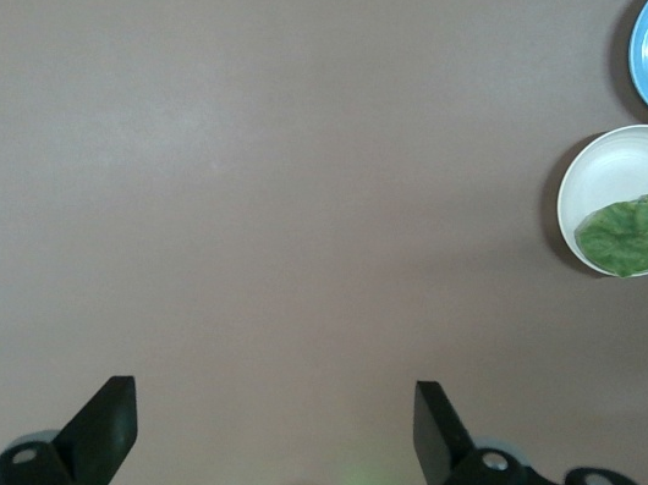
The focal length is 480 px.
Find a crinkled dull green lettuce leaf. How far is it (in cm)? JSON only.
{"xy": [621, 238], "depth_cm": 63.1}
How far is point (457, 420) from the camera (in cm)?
12.5
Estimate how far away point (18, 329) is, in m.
0.682
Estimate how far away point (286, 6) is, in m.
0.606
